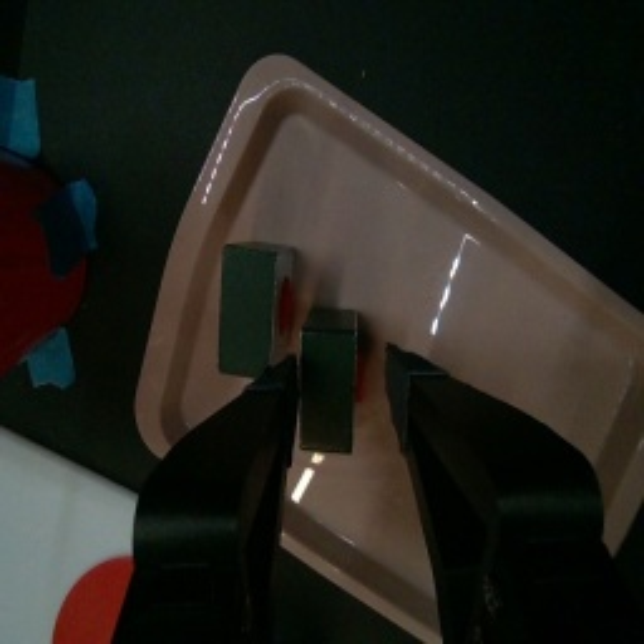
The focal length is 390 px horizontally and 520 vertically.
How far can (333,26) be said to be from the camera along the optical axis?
7.10 inches

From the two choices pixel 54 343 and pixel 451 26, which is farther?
pixel 54 343

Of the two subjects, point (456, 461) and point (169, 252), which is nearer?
point (456, 461)

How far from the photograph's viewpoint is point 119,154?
0.644 feet

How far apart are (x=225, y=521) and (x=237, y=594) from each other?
12 mm

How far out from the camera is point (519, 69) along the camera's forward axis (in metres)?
0.176

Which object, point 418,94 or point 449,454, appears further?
point 418,94

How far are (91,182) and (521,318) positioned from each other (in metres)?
0.222

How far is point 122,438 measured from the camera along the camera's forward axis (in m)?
0.218

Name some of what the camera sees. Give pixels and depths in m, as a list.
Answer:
- plate (504,328): 0.193 m

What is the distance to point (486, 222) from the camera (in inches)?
7.01

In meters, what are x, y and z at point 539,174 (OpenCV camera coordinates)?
(0.101, -0.052, 0.183)

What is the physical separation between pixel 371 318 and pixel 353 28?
0.102 metres

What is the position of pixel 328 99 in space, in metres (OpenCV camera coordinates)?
(0.002, -0.074, 0.172)

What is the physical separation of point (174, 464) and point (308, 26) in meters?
0.162

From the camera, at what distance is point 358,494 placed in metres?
0.209

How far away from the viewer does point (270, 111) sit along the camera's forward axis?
0.592 ft

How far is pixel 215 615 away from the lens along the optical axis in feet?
0.215
